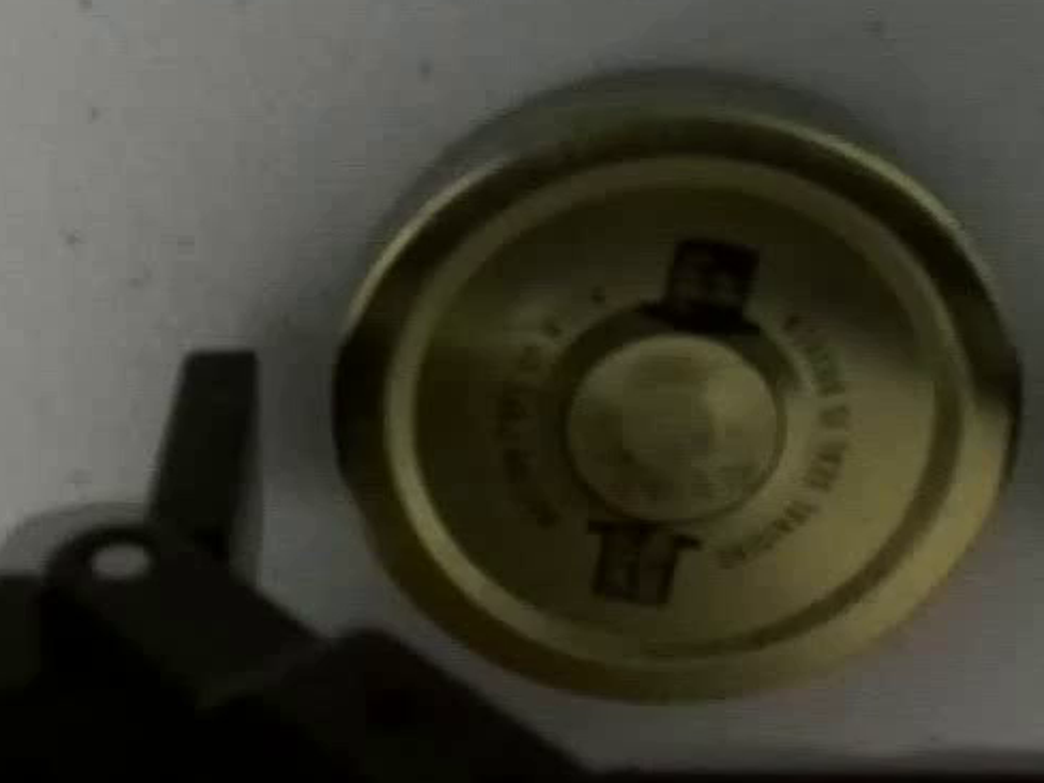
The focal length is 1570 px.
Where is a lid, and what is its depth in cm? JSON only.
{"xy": [679, 422], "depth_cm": 15.5}
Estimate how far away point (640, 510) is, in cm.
15.8
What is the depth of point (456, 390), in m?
0.155
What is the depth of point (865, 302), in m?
0.149
